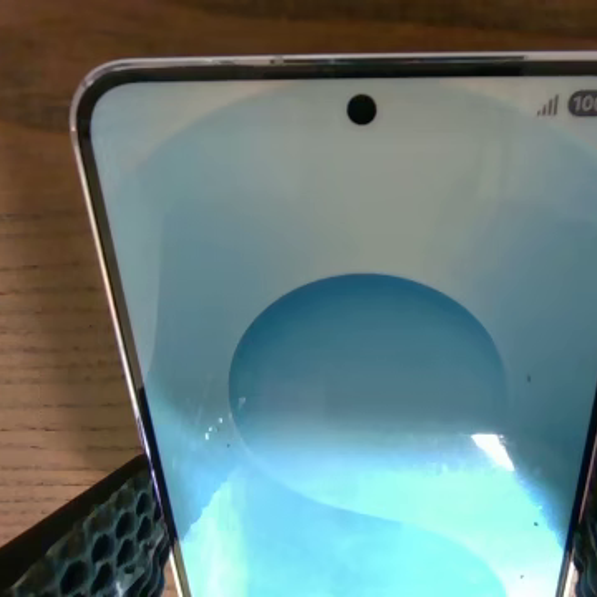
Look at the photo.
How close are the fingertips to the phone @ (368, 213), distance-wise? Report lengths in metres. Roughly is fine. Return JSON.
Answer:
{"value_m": 0.05}
